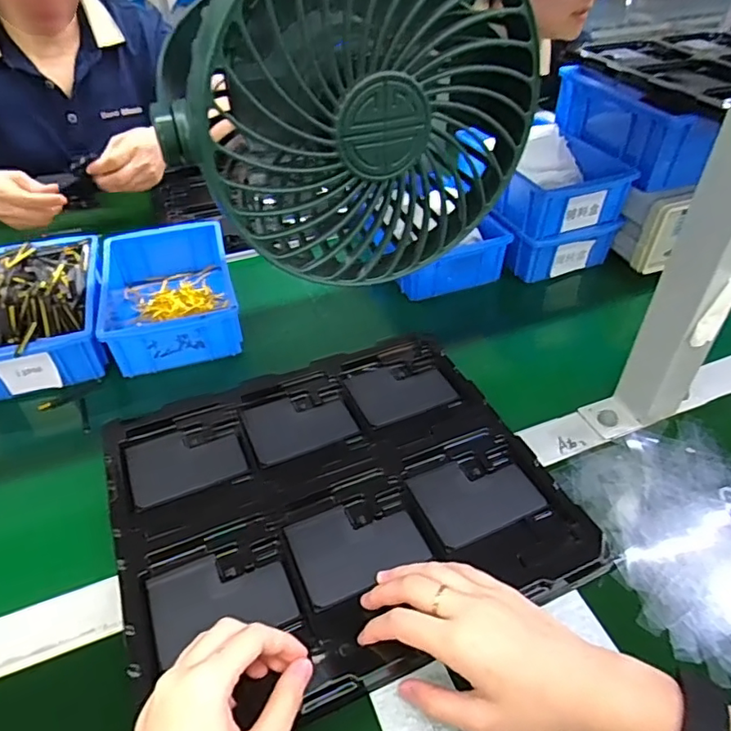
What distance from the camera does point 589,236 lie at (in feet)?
2.285

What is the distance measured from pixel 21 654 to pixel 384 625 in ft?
0.829

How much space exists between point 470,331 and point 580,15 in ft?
2.196

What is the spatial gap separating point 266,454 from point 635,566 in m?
0.301

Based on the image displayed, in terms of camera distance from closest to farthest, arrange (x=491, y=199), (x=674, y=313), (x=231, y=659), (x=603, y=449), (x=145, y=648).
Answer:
(x=491, y=199), (x=231, y=659), (x=145, y=648), (x=674, y=313), (x=603, y=449)

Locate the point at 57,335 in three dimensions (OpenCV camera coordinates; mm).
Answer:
(-297, -29, 534)

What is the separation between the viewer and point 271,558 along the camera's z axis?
39.8 cm

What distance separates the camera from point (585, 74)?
2.326 ft

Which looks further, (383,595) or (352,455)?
(352,455)

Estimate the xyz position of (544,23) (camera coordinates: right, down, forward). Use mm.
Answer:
(335, -639, 1034)

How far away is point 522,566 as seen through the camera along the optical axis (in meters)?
0.395

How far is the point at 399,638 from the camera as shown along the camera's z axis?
32.8 cm

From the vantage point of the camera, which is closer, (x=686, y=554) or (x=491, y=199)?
(x=491, y=199)

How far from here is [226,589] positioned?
384mm

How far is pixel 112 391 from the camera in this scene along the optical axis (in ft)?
1.912

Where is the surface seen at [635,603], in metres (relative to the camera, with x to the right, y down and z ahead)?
(0.192, 0.170, 0.394)

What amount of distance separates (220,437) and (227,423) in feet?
0.051

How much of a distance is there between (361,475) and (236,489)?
3.96 inches

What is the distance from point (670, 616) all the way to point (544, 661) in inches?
5.45

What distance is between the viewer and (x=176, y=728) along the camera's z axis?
0.273 meters

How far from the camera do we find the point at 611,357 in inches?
27.37

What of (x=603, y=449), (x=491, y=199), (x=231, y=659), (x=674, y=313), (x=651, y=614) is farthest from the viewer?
(x=603, y=449)

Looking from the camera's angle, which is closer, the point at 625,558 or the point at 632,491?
the point at 625,558
